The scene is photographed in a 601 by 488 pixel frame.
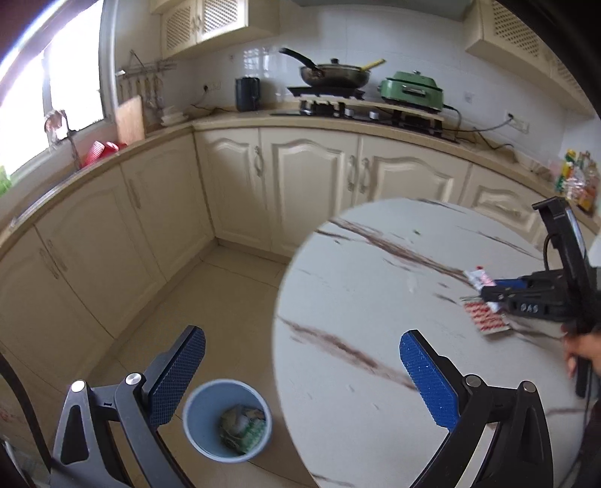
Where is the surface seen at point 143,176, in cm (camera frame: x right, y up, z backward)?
(-65.0, 35.4, -76.5)

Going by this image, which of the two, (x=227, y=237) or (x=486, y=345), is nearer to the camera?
(x=486, y=345)

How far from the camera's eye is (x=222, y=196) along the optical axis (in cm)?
112.0

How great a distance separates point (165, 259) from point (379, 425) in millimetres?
1142

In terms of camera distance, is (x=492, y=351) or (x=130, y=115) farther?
(x=130, y=115)

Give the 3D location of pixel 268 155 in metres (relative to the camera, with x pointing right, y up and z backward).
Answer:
(-0.131, 0.434, -0.882)

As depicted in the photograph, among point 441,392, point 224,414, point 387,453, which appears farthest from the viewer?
point 224,414

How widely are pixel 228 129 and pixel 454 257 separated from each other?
970 millimetres

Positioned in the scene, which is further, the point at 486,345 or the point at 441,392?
the point at 486,345

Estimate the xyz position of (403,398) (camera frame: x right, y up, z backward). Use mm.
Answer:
(81, -107, -149)

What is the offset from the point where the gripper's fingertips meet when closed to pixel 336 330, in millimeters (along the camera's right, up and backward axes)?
(32, -26, -70)

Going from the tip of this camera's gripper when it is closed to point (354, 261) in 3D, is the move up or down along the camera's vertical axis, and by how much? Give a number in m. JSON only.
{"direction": "up", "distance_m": 0.036}

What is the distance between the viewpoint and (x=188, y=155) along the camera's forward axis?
0.960 m

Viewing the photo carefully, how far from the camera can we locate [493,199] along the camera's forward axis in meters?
0.599

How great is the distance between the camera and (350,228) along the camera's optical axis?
0.324 meters

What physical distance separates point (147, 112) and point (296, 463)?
1959mm

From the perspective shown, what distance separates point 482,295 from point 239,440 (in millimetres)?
727

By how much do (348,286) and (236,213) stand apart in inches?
40.23

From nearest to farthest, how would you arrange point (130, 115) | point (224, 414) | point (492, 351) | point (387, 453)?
1. point (387, 453)
2. point (492, 351)
3. point (224, 414)
4. point (130, 115)

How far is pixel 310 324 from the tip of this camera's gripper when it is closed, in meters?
0.078

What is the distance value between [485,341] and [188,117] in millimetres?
1729

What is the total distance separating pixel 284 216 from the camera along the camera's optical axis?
3.429 ft

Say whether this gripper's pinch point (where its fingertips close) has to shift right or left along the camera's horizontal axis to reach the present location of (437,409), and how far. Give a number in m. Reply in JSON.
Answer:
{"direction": "right", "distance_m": 0.053}

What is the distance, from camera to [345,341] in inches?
7.53

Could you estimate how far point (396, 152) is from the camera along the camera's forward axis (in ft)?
2.224

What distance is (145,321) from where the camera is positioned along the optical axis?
3.059 feet

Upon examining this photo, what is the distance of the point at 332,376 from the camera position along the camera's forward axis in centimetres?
16.8
